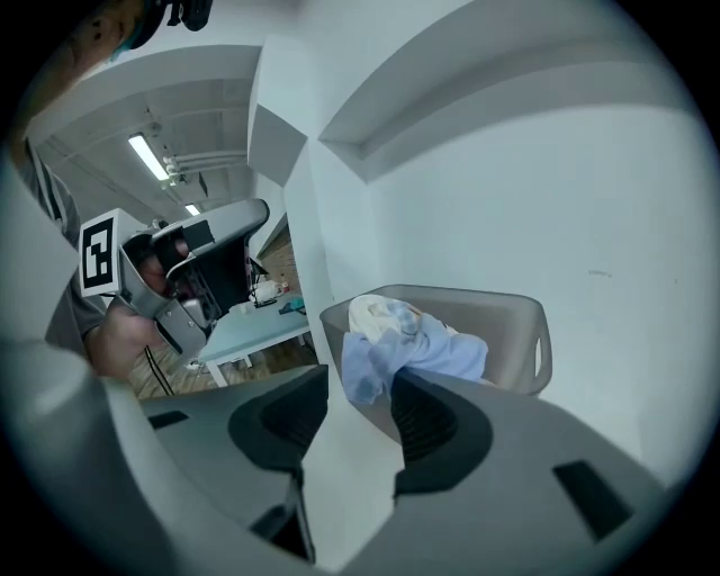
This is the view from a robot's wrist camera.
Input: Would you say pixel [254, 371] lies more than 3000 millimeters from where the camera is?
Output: Nope
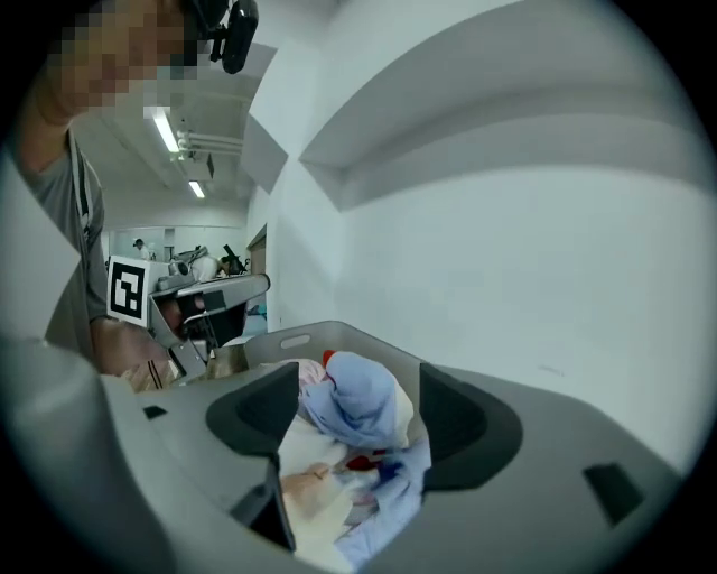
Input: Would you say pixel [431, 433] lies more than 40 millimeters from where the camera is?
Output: Yep
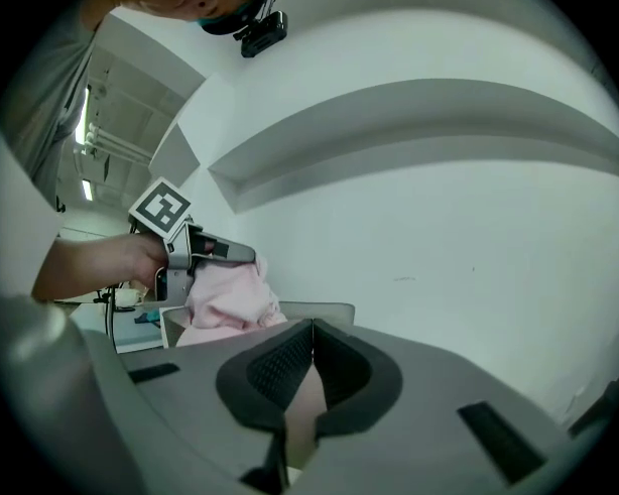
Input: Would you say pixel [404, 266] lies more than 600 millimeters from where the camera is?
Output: Nope
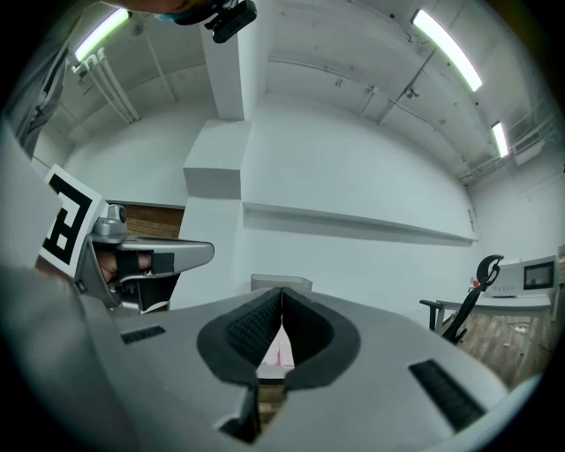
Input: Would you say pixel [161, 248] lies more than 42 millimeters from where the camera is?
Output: Yep
